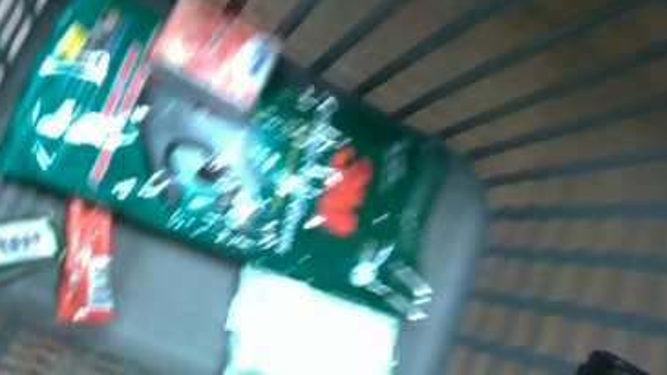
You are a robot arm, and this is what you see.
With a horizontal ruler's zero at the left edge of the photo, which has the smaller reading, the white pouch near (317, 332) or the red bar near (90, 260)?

the red bar

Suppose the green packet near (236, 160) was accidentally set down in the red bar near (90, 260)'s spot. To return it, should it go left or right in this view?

right

